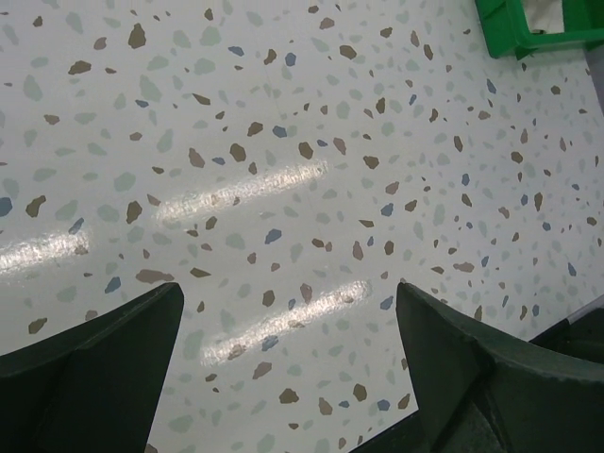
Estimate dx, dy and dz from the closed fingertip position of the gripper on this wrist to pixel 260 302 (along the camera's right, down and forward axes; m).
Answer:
(-0.038, 0.046, 0.205)

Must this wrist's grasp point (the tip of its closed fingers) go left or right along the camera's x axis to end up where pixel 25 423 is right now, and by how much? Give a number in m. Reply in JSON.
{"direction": "left", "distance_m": 0.042}

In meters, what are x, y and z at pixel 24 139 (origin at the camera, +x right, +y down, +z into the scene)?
(-0.234, -0.074, 0.299)

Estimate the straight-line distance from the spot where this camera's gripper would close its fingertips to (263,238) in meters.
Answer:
0.216

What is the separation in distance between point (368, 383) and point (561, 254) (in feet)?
1.087

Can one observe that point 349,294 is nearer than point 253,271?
No

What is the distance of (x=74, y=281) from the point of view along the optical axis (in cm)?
30.2

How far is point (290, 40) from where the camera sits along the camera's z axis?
38.8 cm

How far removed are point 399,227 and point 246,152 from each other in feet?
0.613

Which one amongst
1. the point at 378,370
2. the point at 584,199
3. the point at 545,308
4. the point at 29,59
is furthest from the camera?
the point at 584,199

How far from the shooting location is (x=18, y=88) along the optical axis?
30.1 cm

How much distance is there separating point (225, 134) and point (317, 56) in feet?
0.455

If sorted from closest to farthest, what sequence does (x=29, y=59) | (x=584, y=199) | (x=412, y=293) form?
(x=412, y=293) → (x=29, y=59) → (x=584, y=199)

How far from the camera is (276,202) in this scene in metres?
0.368

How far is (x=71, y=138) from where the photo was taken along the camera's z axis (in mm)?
310

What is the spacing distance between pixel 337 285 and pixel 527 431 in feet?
1.052

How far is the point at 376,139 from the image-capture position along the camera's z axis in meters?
0.414

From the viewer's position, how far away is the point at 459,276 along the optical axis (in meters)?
0.437

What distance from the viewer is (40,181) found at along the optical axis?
30.0 centimetres

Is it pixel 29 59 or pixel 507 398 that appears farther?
pixel 29 59

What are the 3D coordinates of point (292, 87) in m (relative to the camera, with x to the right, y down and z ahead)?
(-0.017, -0.149, 0.384)

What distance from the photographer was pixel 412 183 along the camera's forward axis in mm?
426

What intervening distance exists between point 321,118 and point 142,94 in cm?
17.6

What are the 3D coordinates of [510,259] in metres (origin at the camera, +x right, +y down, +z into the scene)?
(0.258, 0.038, 0.467)

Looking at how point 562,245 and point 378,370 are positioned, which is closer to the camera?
point 378,370

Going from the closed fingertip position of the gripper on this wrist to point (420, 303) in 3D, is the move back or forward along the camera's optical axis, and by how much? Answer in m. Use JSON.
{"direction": "back", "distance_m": 0.030}
